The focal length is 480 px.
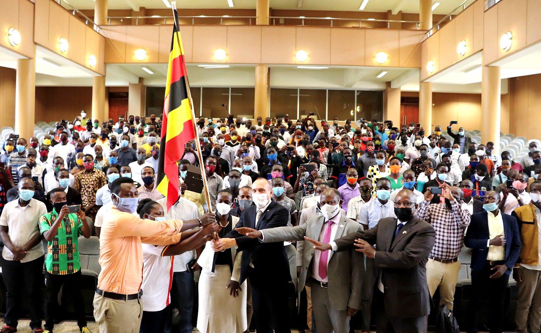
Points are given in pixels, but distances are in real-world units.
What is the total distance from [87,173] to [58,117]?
65.0ft

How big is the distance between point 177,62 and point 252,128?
10674 millimetres

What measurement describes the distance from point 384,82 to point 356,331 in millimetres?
19150

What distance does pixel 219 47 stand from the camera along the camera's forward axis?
763 inches

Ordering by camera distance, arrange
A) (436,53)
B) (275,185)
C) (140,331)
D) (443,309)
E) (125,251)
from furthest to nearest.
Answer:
1. (436,53)
2. (275,185)
3. (443,309)
4. (140,331)
5. (125,251)

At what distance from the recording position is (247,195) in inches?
242

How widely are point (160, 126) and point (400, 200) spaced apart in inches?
457

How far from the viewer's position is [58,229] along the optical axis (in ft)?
18.2

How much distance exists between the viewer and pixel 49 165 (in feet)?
31.1

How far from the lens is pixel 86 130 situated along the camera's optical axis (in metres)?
14.5

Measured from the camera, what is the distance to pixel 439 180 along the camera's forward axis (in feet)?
27.0

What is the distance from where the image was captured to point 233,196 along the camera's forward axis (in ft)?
26.4

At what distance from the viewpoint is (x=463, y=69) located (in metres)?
18.2

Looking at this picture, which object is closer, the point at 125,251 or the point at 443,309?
the point at 125,251

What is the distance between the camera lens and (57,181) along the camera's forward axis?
329 inches

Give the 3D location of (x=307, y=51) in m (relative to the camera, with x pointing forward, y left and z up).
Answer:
(19.41, -1.51, 4.64)

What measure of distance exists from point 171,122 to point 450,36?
1572cm

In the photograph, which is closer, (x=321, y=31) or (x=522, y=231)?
(x=522, y=231)

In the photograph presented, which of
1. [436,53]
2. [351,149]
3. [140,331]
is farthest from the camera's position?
[436,53]

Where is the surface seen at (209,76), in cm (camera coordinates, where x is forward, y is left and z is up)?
(2289, 291, 428)

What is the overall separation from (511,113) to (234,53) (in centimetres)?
1478

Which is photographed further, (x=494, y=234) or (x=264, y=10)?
(x=264, y=10)

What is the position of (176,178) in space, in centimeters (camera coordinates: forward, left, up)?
(384, 75, -9)
